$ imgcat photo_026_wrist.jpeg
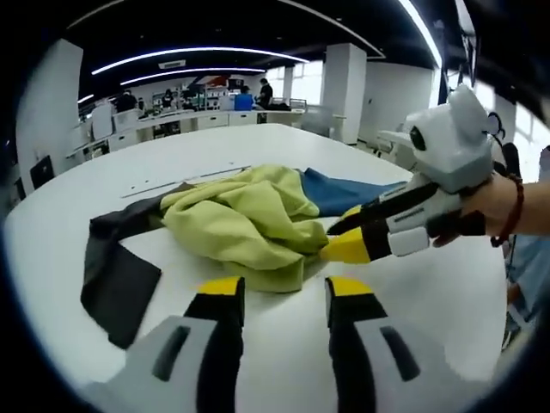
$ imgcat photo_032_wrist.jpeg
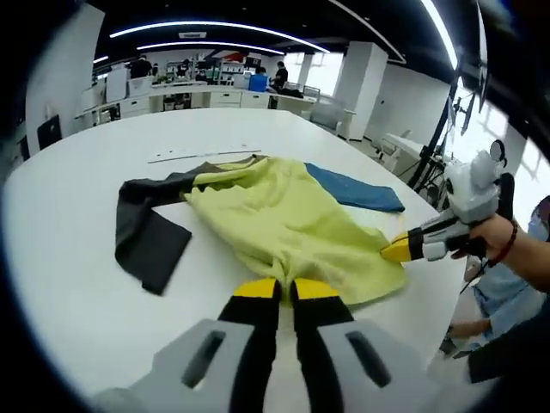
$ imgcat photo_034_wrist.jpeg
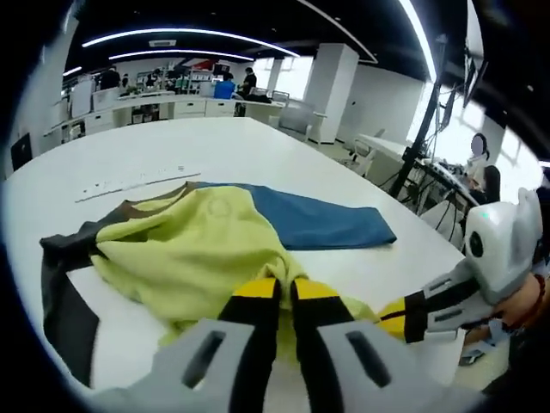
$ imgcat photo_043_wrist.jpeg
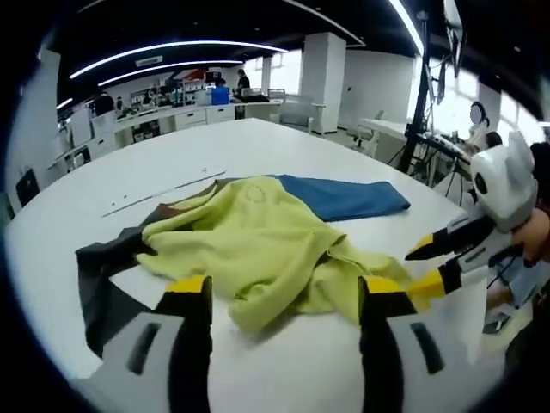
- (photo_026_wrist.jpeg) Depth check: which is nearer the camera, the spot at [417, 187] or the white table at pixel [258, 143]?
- Of the spot at [417, 187] and the white table at pixel [258, 143], the lower depth value goes to the spot at [417, 187].
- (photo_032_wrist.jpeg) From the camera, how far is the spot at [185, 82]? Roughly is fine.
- Relative to the camera, the spot at [185, 82] sits at a depth of 3498 millimetres.
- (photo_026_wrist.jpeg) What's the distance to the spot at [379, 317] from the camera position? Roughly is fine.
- The scene depth at the spot at [379, 317] is 61 millimetres.
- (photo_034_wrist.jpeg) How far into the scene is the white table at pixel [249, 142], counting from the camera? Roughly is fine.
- The camera is separated from the white table at pixel [249, 142] by 559 millimetres.
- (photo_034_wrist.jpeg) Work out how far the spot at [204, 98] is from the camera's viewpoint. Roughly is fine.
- The spot at [204, 98] appears at a camera distance of 1813 millimetres.
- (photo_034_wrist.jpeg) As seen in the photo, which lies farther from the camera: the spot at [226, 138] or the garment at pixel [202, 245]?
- Of the spot at [226, 138] and the garment at pixel [202, 245], the one farther from the camera is the spot at [226, 138].
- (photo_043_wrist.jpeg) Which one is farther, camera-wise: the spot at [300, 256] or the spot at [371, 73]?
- Between the spot at [300, 256] and the spot at [371, 73], the more distant from the lens is the spot at [371, 73].
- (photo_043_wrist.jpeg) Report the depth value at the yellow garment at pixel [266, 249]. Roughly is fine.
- The z-distance from the camera to the yellow garment at pixel [266, 249] is 178 millimetres.
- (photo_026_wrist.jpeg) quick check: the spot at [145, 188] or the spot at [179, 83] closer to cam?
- Between the spot at [179, 83] and the spot at [145, 188], the nearer to the camera turns out to be the spot at [145, 188].
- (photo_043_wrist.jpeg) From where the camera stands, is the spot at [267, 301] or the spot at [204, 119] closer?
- The spot at [267, 301] and the spot at [204, 119] differ in depth, and the closer of them is the spot at [267, 301].
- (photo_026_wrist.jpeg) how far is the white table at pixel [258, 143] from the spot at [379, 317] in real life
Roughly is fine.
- The segment joining the spot at [379, 317] and the white table at pixel [258, 143] has a length of 577 millimetres.
